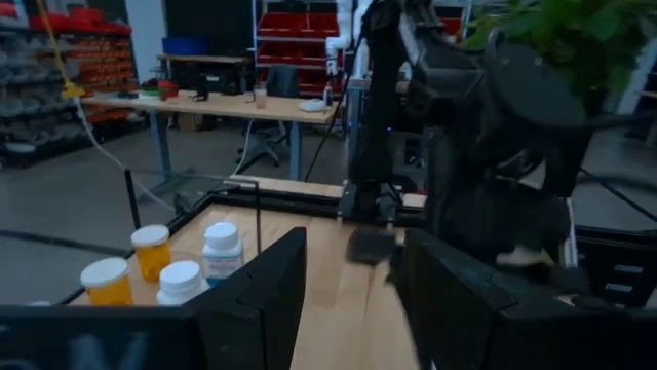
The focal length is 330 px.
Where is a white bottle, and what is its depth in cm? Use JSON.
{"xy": [224, 248], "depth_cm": 42.0}
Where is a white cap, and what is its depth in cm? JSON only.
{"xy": [108, 268], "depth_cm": 37.1}
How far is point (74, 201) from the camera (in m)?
2.598
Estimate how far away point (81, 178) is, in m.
3.036
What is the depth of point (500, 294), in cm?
6.4
